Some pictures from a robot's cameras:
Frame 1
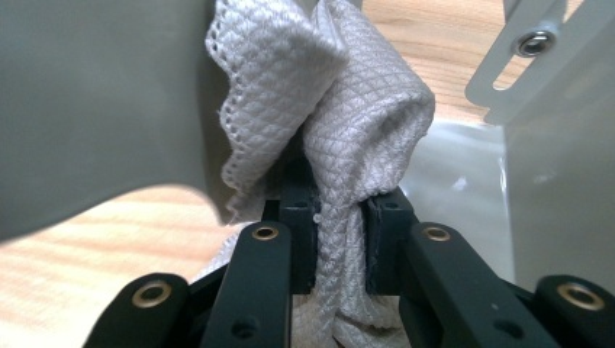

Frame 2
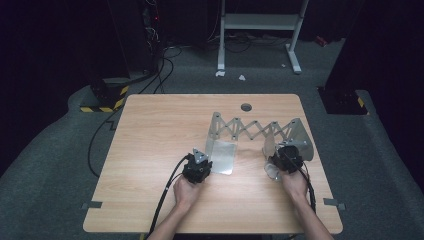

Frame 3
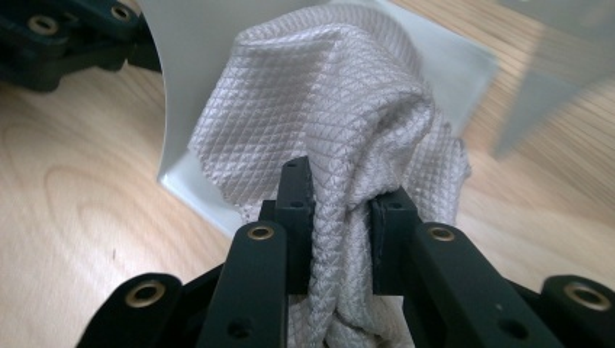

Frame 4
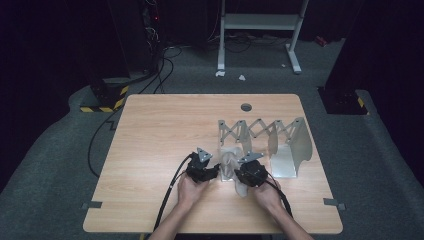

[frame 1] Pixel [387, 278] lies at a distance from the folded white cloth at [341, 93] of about 2 inches.
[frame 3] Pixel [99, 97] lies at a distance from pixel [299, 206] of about 4 inches.
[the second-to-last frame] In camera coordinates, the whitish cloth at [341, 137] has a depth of 3 inches.
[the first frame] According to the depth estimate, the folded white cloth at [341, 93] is 3 inches from the camera.
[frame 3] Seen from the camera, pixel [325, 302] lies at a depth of 3 inches.
